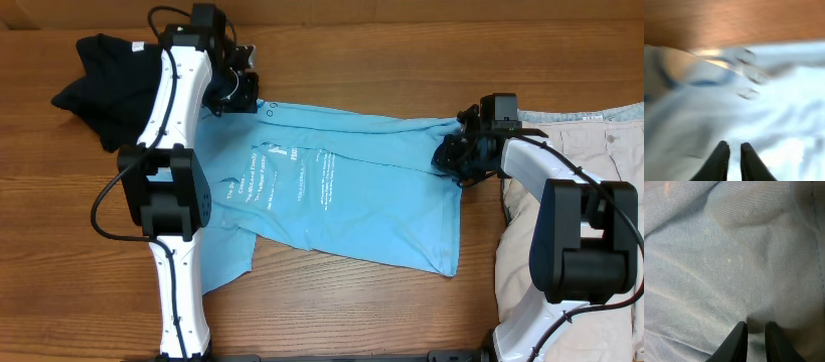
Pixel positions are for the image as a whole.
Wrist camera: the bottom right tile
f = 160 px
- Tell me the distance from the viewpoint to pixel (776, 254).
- 7.9 centimeters
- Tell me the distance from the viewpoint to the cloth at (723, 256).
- 10.0 centimeters
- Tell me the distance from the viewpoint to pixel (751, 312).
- 9.5 centimeters
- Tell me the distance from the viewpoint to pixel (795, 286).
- 8.0 centimeters
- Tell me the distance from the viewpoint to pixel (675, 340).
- 13.6 centimeters
